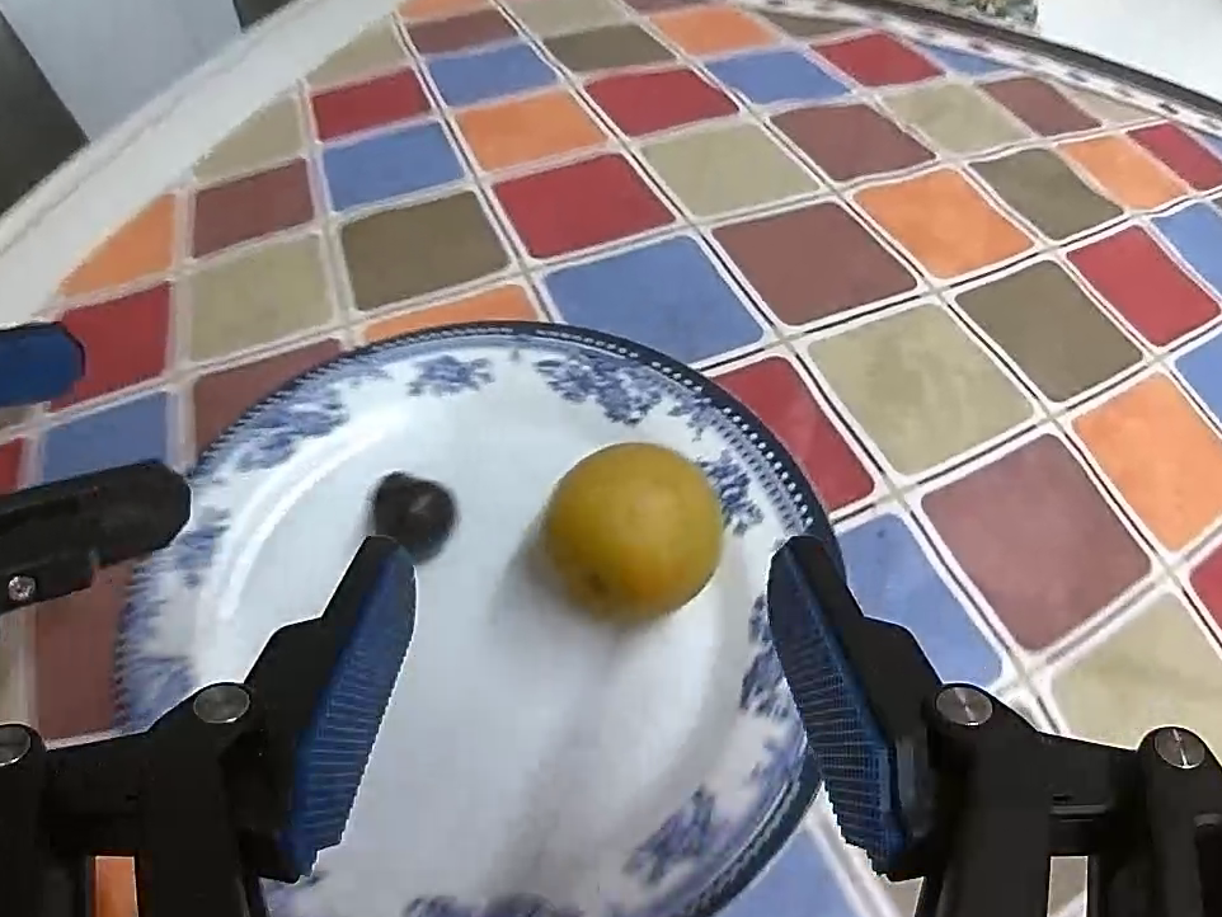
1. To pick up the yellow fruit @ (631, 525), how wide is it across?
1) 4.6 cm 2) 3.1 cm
1)
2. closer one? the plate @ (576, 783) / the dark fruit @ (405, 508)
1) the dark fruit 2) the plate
2)
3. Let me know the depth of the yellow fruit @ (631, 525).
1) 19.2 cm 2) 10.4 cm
1)
